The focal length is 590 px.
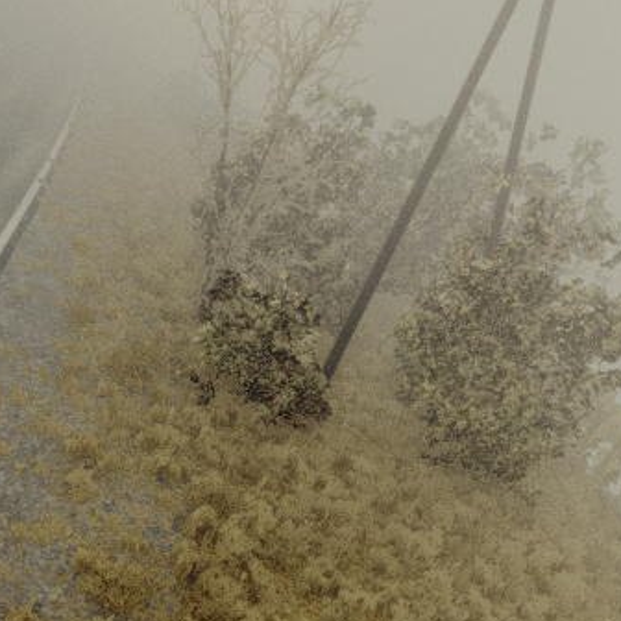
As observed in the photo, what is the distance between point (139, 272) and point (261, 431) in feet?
21.9

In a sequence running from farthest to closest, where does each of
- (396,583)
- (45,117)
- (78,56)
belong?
1. (78,56)
2. (45,117)
3. (396,583)

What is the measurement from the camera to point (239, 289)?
10.6 m

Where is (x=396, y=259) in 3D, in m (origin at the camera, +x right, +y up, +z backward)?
(2.83, 1.50, -18.94)

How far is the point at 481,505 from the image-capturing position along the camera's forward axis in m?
10.9

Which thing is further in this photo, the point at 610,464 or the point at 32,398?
the point at 610,464

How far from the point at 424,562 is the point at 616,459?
7.41m

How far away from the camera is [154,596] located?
632 cm

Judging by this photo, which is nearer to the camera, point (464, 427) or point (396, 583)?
point (396, 583)

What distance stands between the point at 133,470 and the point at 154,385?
7.21 ft

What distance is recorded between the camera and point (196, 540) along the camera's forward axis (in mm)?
7976

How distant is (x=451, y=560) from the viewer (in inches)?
353

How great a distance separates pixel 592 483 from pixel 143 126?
1166 inches

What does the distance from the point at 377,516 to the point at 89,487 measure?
4.66 m

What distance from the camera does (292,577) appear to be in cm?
784

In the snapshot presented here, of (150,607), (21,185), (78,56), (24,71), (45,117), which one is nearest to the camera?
(150,607)

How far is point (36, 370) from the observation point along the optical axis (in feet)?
34.0

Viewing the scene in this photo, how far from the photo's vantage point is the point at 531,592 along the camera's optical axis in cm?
911

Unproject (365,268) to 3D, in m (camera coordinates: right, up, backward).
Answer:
(1.92, 1.25, -19.81)

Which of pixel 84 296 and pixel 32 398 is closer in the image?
pixel 32 398

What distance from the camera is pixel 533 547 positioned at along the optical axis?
10007mm
